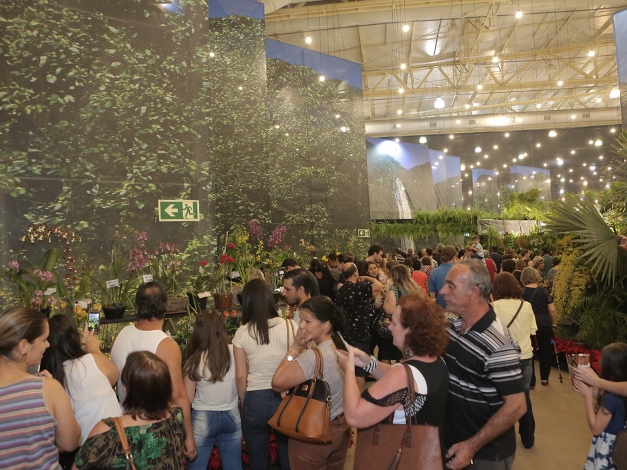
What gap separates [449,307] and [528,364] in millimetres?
1879

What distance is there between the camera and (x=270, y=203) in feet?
30.5

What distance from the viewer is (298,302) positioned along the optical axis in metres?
3.20

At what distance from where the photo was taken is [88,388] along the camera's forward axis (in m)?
2.27

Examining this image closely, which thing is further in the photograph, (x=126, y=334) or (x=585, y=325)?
(x=585, y=325)

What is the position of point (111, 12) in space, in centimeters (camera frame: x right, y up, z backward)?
(-206, 226, -500)

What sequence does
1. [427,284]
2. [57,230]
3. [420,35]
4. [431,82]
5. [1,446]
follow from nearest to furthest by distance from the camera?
1. [1,446]
2. [57,230]
3. [427,284]
4. [420,35]
5. [431,82]

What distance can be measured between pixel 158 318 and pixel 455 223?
47.5 feet

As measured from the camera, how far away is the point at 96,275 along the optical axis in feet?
15.7

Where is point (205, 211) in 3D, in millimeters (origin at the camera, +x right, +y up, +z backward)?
(-1214, 263, -5501)

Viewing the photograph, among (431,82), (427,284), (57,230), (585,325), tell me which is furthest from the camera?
(431,82)

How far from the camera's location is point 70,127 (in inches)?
187

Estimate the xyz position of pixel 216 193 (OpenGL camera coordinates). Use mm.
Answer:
(-1579, 684, -7963)

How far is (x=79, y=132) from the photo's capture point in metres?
4.79

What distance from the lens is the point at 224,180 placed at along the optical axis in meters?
7.99

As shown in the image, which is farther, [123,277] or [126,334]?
[123,277]

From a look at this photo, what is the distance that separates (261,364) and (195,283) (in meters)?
2.10

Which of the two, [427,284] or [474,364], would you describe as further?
[427,284]

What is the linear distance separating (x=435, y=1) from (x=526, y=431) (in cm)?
1021

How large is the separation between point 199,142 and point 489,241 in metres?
11.4

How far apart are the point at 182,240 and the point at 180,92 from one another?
1628 millimetres

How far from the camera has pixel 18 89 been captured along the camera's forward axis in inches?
178

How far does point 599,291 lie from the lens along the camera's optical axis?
5.37 m
